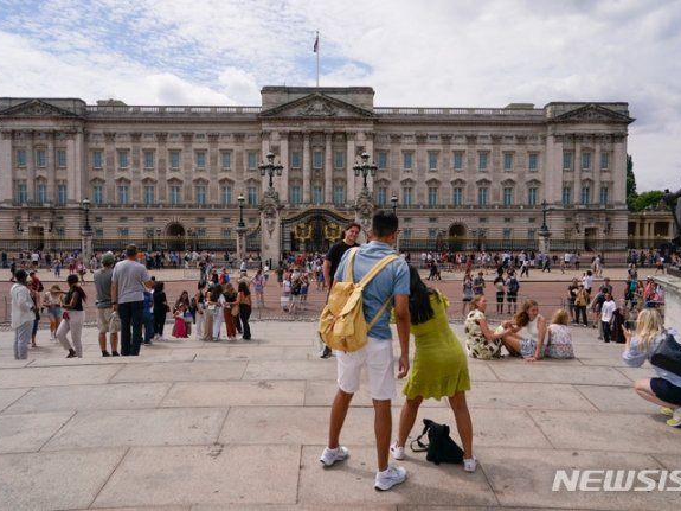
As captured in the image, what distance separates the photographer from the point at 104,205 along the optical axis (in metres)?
62.7

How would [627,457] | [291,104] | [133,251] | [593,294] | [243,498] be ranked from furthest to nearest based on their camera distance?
[291,104] > [593,294] > [133,251] > [627,457] > [243,498]

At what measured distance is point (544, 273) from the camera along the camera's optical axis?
40693 mm

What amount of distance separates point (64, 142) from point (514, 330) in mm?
63223

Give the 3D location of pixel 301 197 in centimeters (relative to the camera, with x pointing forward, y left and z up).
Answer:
(6376, 444, 659)

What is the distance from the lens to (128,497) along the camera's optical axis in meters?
4.41

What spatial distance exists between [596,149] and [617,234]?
9918 millimetres

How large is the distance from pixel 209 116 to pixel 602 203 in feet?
151

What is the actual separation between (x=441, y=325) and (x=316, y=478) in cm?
169

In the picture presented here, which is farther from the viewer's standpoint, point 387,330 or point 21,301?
point 21,301

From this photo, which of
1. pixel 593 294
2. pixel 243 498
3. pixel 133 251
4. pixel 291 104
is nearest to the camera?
pixel 243 498

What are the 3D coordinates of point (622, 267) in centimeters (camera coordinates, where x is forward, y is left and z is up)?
(4568, -2262, -95)

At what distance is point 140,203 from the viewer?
208 feet

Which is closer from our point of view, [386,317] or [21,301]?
[386,317]

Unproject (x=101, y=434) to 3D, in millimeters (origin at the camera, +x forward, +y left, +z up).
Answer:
(5653, 2424, -1812)

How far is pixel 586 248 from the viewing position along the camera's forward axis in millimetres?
63503

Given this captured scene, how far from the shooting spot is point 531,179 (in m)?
65.8

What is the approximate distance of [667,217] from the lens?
2870 inches

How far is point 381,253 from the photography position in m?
4.78

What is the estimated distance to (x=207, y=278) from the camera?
29.2 metres

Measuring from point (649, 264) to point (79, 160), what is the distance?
5692 centimetres

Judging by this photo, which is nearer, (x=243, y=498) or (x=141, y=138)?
(x=243, y=498)

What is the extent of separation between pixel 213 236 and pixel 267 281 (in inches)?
1279
